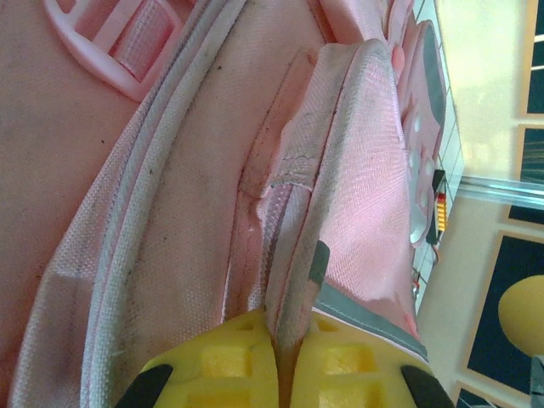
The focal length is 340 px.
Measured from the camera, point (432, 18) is 44.8 cm away.
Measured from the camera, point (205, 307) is 11.9 cm away.
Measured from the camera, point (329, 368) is 7.2 cm away.
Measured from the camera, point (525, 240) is 74.2 cm away.
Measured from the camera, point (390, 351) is 7.1 cm away.
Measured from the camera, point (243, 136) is 14.0 cm away.
